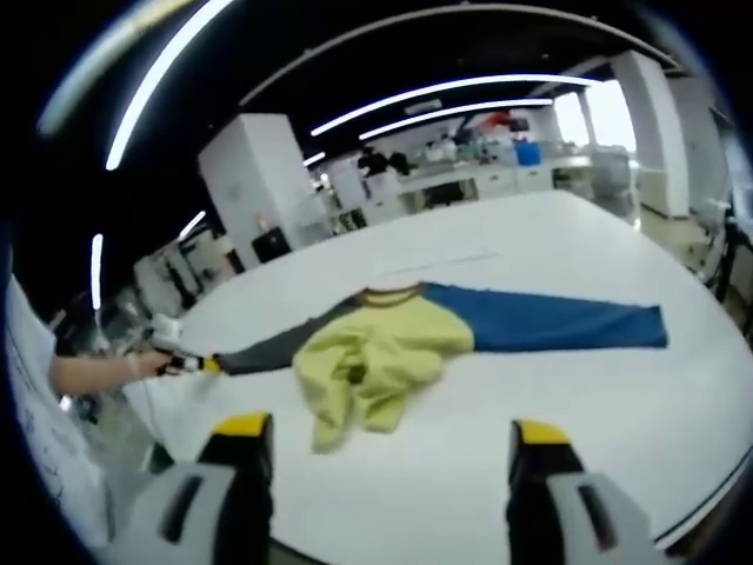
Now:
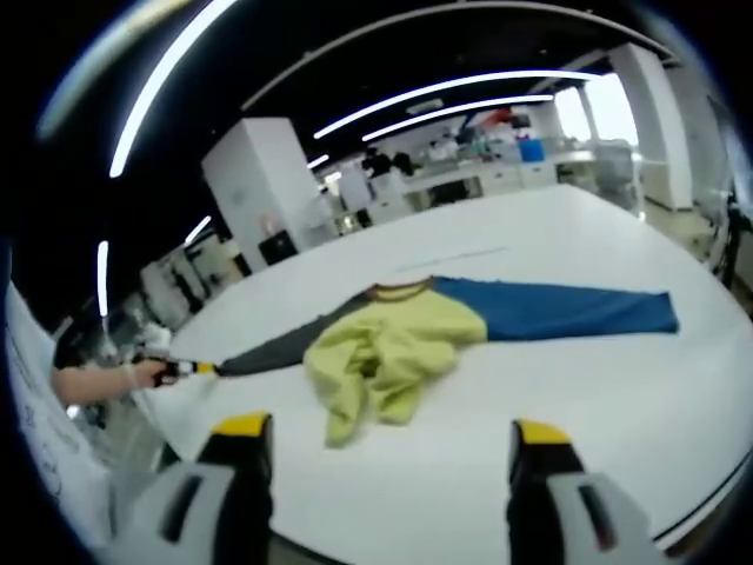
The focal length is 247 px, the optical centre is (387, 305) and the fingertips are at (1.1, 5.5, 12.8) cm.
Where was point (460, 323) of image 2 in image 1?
[448, 332]
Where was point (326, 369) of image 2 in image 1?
[313, 374]
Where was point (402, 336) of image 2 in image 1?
[390, 343]
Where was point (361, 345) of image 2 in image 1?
[349, 351]
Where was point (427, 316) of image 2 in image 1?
[415, 323]
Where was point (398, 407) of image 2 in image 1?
[384, 415]
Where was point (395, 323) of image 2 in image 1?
[383, 330]
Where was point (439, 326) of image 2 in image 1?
[426, 335]
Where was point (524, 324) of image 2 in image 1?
[512, 334]
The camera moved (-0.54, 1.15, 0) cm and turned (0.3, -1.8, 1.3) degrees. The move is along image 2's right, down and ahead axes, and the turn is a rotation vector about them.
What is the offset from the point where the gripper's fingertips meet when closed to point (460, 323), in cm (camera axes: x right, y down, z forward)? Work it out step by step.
Same point in image 1: (448, 332)
Lens distortion: small
Corrected for the turn = (448, 332) rotated by (-0.3, 1.8, -1.3) degrees = (457, 332)
Parallax in y = 332 - 323 = 9 px, too small to triangulate
Estimated depth ≈ 32.1 cm
Right of the camera ≈ 9.8 cm
Down from the camera ≈ 2.4 cm
Offset = (right, down, depth) - fingertips = (9.8, 2.4, 32.1) - (1.1, 5.5, 12.8) = (8.7, -3.1, 19.3) cm
Is that point where the fingertips would close? no
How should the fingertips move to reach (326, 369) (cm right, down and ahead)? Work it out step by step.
Same point in image 1: (313, 374)
Lens distortion: small
Corrected for the turn = (313, 374) rotated by (-0.3, 1.8, -1.3) degrees = (323, 376)
Parallax in y = 376 - 369 = 7 px, too small to triangulate
Estimated depth ≈ 30.7 cm
Right of the camera ≈ -7.9 cm
Down from the camera ≈ 8.3 cm
Offset = (right, down, depth) - fingertips = (-7.9, 8.3, 30.7) - (1.1, 5.5, 12.8) = (-9.0, 2.8, 17.9) cm
Is that point where the fingertips would close? no
